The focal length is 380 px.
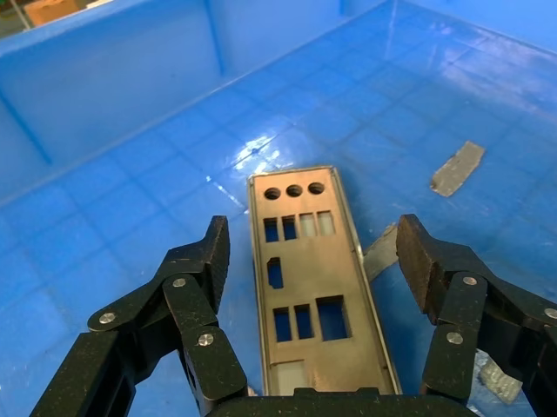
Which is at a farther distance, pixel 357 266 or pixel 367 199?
pixel 367 199

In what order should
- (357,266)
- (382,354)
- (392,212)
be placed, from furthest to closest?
(392,212) → (357,266) → (382,354)

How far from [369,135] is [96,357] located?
0.658ft

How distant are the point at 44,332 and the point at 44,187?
0.330 ft

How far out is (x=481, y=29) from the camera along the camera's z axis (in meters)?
0.310

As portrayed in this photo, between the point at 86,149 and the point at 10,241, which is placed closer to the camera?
the point at 10,241

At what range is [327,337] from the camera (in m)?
0.160

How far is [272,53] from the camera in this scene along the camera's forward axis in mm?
303

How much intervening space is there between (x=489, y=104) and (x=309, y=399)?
0.813 feet

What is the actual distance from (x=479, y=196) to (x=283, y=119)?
0.132 metres

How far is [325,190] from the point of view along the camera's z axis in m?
0.201

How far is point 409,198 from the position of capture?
0.677 ft

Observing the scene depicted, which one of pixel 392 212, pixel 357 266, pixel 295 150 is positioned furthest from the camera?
pixel 295 150

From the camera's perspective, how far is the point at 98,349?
0.299ft

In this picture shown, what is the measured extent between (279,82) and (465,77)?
0.135 metres

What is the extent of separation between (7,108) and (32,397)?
0.481 ft

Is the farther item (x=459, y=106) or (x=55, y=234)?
(x=459, y=106)

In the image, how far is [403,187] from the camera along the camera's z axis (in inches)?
8.32

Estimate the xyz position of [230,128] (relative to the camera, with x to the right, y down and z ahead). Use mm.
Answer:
(-32, -54, 258)

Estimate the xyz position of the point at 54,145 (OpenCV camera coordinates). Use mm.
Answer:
(-135, -38, 231)

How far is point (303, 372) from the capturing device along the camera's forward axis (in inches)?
5.84

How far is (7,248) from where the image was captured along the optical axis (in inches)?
8.18

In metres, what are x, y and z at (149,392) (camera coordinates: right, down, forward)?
(-0.053, 0.076, 0.155)
